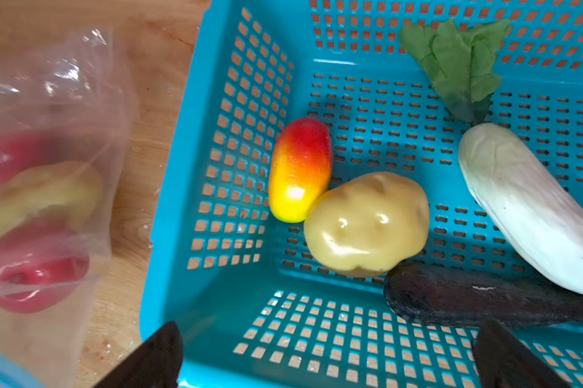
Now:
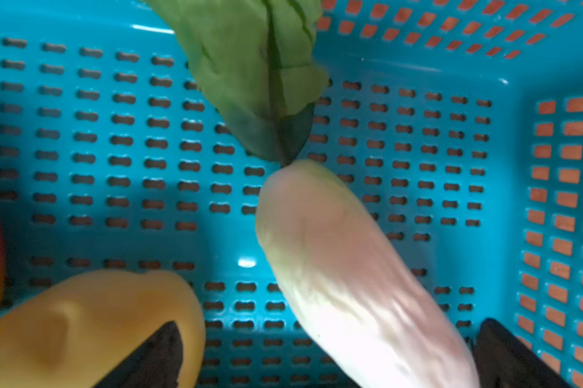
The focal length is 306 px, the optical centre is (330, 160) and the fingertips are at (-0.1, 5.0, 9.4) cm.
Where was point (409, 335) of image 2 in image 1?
[565, 209]
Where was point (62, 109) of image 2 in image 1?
[352, 106]
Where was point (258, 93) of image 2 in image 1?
[465, 87]
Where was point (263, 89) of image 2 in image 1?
[467, 86]
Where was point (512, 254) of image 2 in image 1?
out of view
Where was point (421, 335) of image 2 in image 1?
[572, 212]
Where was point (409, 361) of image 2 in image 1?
[566, 221]
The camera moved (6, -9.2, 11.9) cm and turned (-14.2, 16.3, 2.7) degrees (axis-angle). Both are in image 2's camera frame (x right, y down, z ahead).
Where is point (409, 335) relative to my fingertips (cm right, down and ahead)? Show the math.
In image 1: (565, 209)
Lens distortion: small
Corrected for the turn = (565, 209) rotated by (14.2, -16.3, -2.7) degrees = (448, 123)
Shift in y = 123 - 335 = -212 px
Pixels from centre = 123 - 160 = -37 px
Depth = (focal length * move down - pixels from centre * move ahead) / shift = (306 * (-9.2) - (-37) * 11.9) / (-212) = (-2815.2 - (-440.3)) / (-212) = -2374.9 / (-212) = 11.2 cm
Right of the camera ≈ 2.9 cm
Down from the camera ≈ 6.0 cm
Offset = (right, down, depth) - fingertips = (2.9, 6.0, 11.2) - (-0.1, 5.0, 9.4) = (3.0, 1.0, 1.8) cm
Would the fingertips close on that exact spot? maybe
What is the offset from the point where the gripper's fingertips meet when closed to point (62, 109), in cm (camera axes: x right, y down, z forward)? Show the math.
In image 1: (352, 106)
Lens distortion: small
Corrected for the turn = (352, 106) rotated by (14.2, -16.3, -2.7) degrees = (257, 21)
Shift in x = 257 - 62 = 195 px
Pixels from centre = 257 - 330 = -73 px
Depth = (focal length * move right - pixels from centre * move ahead) / shift = (306 * 6 - (-73) * 11.9) / 195 = (1836 - (-868.7)) / 195 = 2704.7 / 195 = 13.9 cm
Right of the camera = (x - centre x) * depth / focal length = (62 - 330) * 13.9 / 306 = -12.2 cm
Down from the camera = (y - centre y) * depth / focal length = (109 - 160) * 13.9 / 306 = -2.3 cm
Offset = (right, down, depth) - fingertips = (-12.2, -2.3, 13.9) - (-0.1, 5.0, 9.4) = (-12.1, -7.3, 4.5) cm
Would the fingertips close on that exact spot? no
